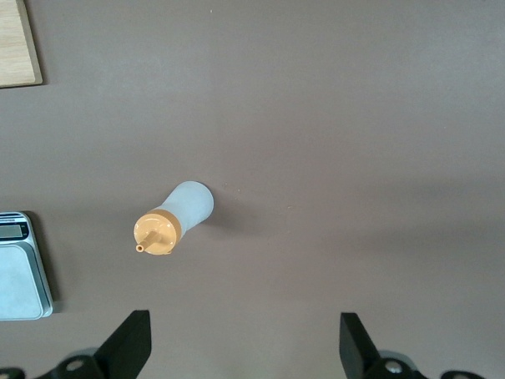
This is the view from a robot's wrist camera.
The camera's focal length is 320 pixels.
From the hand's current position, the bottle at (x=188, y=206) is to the left.
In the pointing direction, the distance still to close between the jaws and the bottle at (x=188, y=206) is 291 mm.
